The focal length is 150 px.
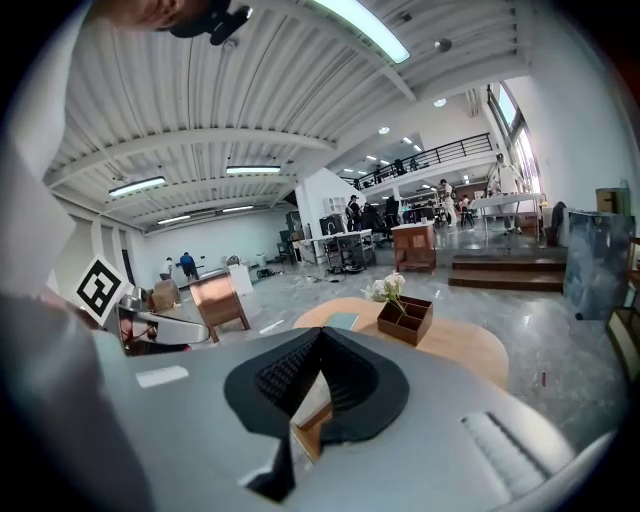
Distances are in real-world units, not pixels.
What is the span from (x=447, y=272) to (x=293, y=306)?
232.9 centimetres

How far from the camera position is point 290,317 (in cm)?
175.6

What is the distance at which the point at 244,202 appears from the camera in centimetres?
478.8

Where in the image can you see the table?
[469, 344]

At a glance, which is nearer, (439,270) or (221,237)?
(439,270)

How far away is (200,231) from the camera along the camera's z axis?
160.08 inches

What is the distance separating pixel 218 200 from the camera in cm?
421.3

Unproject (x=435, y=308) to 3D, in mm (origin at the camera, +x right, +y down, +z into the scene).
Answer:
(1108, 546, 1233)

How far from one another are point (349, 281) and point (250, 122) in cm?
307.8

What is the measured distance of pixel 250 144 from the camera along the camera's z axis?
2.351m

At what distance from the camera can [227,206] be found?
4555 millimetres

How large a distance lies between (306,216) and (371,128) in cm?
305.2

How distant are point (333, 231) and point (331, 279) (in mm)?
1697

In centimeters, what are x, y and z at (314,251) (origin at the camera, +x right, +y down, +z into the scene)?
(-25.8, -5.1, 452.4)

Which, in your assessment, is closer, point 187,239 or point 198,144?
point 198,144

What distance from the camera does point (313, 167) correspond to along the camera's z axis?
3.633 m

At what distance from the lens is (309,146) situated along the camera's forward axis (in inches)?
103.77

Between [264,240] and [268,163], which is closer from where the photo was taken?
[268,163]
